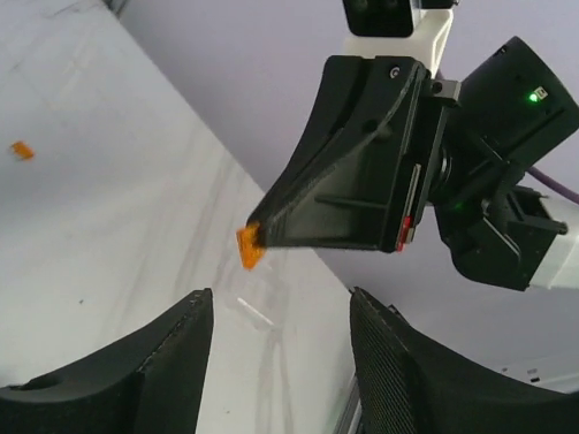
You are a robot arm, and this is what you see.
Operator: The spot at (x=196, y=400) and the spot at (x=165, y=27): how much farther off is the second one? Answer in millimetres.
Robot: 638 millimeters
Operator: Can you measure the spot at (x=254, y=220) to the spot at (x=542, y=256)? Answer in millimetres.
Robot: 221 millimeters
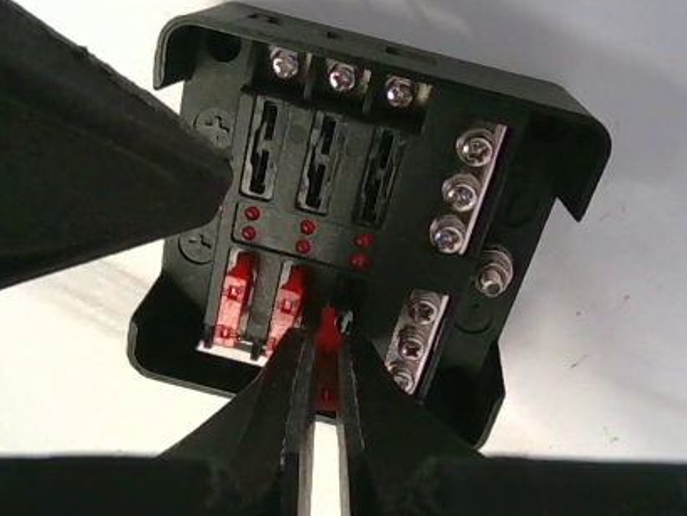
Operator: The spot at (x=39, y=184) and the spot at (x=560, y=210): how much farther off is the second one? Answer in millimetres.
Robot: 107 millimeters
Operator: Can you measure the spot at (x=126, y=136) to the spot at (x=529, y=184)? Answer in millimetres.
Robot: 109 millimeters
